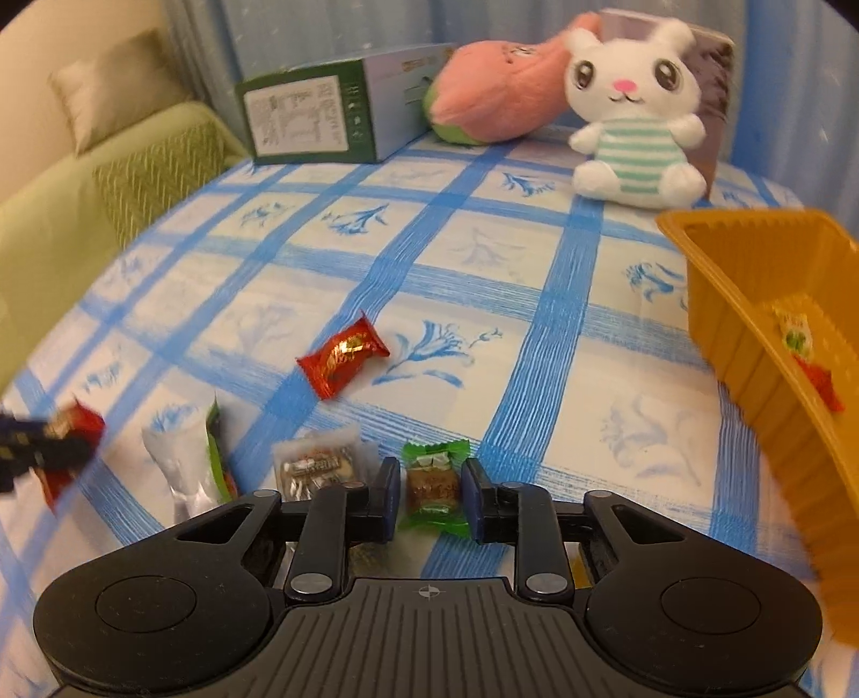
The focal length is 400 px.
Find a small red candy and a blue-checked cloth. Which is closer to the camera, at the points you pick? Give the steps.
Small red candy: at (329, 369), depth ≈ 20.5 cm
Blue-checked cloth: at (529, 311), depth ≈ 23.2 cm
Compare the depths: 20.5 < 23.2
Answer: small red candy
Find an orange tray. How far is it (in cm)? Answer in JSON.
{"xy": [750, 262], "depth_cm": 19.0}
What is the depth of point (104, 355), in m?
0.255
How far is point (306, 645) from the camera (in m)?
0.043
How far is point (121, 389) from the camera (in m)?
0.228
